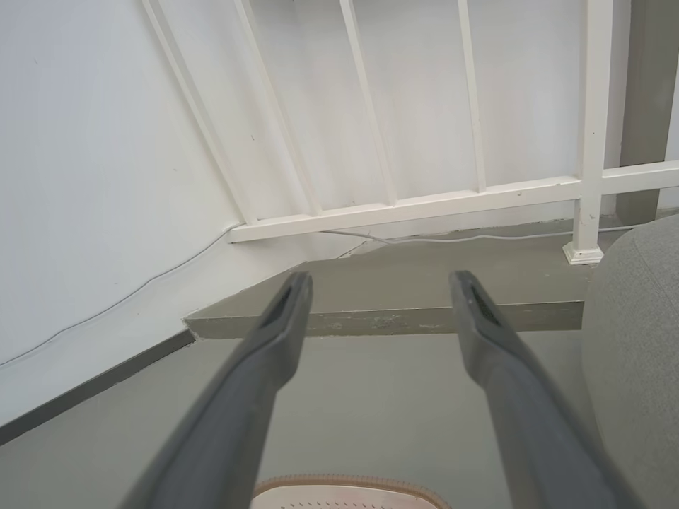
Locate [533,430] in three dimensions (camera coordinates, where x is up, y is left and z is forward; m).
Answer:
(-0.032, -0.035, 0.059)

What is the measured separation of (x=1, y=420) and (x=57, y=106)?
76.3cm

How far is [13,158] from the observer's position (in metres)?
0.70

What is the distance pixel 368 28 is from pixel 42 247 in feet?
2.90

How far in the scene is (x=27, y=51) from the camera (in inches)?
25.87

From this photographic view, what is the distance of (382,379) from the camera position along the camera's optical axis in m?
0.68

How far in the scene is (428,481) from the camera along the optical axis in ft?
1.62

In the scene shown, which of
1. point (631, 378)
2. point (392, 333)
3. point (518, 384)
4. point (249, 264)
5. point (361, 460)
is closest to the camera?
point (518, 384)

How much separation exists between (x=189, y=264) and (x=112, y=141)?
1.091 feet

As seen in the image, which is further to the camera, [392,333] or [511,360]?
[392,333]

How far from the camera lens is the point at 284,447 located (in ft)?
2.06

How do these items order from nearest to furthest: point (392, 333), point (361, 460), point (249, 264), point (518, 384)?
point (518, 384)
point (361, 460)
point (392, 333)
point (249, 264)

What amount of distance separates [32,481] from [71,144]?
2.336 ft

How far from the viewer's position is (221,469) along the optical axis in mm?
59

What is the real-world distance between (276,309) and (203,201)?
0.88 metres

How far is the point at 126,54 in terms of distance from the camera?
728mm

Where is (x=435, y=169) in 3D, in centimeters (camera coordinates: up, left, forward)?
(23.5, -26.7, 93.3)

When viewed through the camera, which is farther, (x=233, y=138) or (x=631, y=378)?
(x=233, y=138)

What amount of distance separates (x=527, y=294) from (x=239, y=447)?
705 mm

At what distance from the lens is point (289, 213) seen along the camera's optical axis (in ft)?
3.31

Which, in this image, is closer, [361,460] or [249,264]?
[361,460]

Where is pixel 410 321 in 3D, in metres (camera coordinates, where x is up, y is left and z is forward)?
(-0.145, -0.157, 0.740)

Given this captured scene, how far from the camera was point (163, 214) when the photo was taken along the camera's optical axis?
86.8 centimetres
